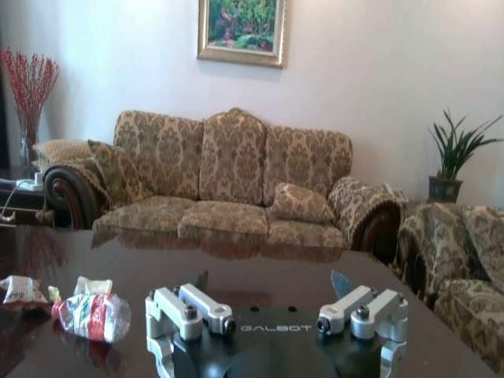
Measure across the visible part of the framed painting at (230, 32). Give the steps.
True size ≈ 76.2 cm
Opposite edges: (198, 31), (284, 34)
Apparent size = √((284 − 198)² + (34 − 31)²) = 86 px
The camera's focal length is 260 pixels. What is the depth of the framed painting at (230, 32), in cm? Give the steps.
Depth = focal length × true size / apparent size = 260 × 76.2 / 86 = 230.4 cm
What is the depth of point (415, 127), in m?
2.402
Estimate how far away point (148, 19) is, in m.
2.259
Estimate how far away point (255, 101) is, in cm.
236.5
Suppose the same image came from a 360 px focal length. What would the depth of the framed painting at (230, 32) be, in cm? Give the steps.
Depth = focal length × true size / apparent size = 360 × 76.2 / 86 = 319.0 cm
